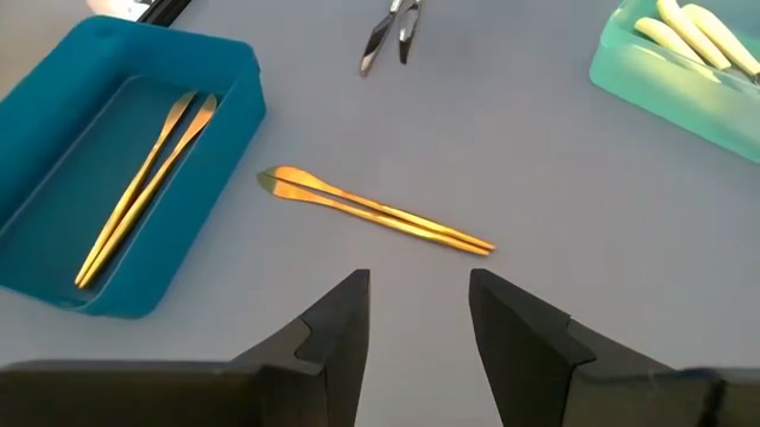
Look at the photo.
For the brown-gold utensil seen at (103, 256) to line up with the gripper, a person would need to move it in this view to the right.
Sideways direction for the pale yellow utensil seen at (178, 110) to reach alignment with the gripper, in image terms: right.
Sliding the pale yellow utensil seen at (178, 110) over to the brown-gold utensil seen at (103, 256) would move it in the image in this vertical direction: down.
